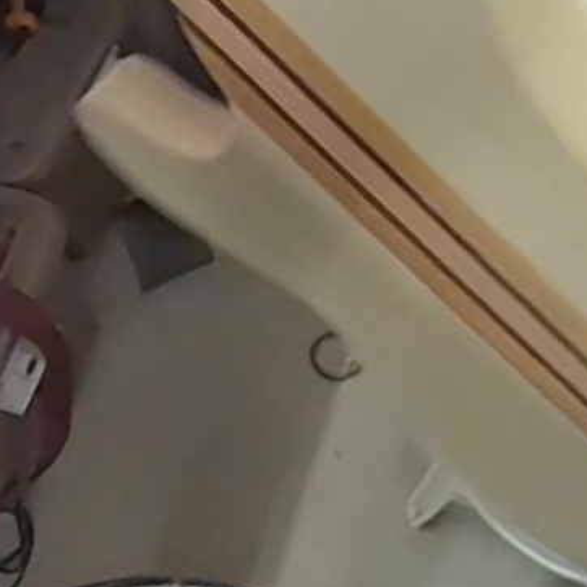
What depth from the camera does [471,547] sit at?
1360mm

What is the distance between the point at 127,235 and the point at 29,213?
0.399 metres

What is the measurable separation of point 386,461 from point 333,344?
0.726ft

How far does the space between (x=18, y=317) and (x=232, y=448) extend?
19.07 inches

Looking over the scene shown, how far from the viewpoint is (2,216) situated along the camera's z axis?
49.94 inches

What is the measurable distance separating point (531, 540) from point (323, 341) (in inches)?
18.75

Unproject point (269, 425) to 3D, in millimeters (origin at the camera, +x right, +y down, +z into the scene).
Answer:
(-39, 228, 1571)

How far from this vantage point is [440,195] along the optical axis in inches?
12.94

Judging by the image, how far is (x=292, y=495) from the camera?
1.524m

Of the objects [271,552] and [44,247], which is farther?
[271,552]

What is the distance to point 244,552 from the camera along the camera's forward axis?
1.523 meters

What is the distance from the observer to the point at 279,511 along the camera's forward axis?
1.523 meters

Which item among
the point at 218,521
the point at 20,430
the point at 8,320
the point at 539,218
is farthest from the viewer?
the point at 218,521

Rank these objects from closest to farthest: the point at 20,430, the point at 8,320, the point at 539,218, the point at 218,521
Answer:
the point at 539,218, the point at 8,320, the point at 20,430, the point at 218,521

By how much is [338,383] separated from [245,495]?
9.69 inches

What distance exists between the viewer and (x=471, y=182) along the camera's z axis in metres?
0.316

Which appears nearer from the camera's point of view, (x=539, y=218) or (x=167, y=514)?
(x=539, y=218)

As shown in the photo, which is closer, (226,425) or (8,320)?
(8,320)

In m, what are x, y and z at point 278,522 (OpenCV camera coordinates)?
(-0.025, 0.383, 1.519)

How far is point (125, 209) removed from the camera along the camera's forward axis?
1.710 metres

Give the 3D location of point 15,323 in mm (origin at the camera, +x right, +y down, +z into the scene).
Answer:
(-366, 40, 1248)

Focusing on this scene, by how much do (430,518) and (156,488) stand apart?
19.37 inches

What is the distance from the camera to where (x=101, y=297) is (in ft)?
5.443
